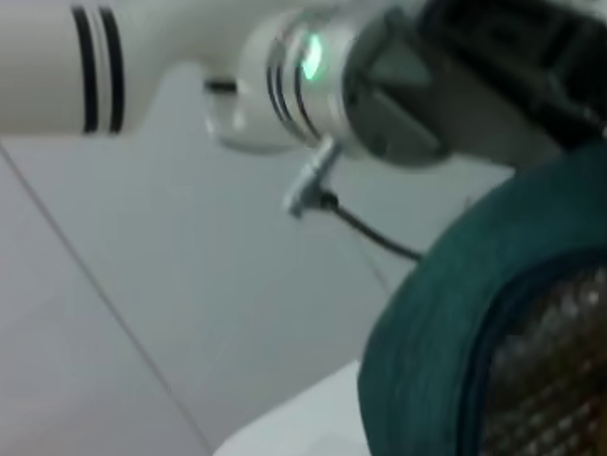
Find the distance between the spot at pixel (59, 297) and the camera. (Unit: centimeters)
154.7
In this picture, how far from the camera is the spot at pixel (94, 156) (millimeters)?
1497
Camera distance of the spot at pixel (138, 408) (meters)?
1.590
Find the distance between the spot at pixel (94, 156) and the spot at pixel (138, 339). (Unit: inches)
11.2
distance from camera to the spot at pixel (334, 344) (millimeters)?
1573
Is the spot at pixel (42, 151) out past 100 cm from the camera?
yes
